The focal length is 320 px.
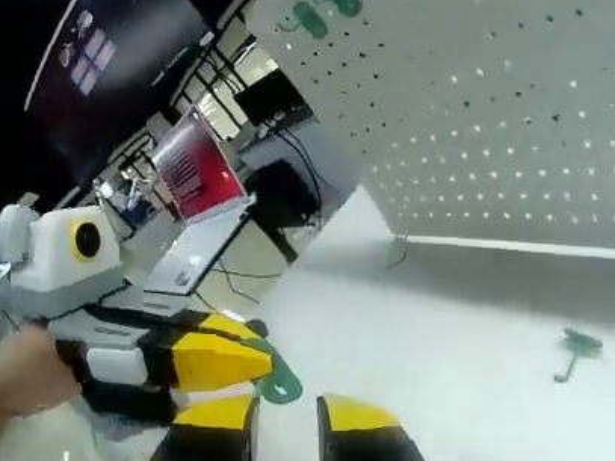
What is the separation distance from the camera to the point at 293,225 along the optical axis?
2743 mm

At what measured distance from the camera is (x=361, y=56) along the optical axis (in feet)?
0.912

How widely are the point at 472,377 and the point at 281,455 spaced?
0.213m

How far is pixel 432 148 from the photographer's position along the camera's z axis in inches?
12.12

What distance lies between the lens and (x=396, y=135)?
0.329 metres

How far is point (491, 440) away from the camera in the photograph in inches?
7.17

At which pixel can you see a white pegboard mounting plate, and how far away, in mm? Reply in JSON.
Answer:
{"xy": [537, 102], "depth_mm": 193}

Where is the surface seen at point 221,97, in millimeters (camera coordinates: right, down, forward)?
(-1469, -2353, 5122)

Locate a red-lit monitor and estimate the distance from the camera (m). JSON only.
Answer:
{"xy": [197, 170], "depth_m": 0.728}

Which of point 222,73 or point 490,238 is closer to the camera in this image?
point 490,238

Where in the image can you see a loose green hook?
(573, 351)

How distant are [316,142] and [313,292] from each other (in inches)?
76.82

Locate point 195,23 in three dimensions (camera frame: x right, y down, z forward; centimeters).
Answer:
(-18.5, -36.4, 44.6)

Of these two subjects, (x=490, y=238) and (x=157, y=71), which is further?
(x=157, y=71)

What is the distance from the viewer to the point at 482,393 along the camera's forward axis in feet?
0.727

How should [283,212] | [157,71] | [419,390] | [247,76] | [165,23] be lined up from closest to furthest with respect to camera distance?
1. [419,390]
2. [165,23]
3. [157,71]
4. [283,212]
5. [247,76]

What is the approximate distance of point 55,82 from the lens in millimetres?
546

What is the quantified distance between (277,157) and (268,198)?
14.09 inches

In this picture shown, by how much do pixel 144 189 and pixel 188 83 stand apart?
8.154ft

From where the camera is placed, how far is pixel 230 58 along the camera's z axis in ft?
14.907
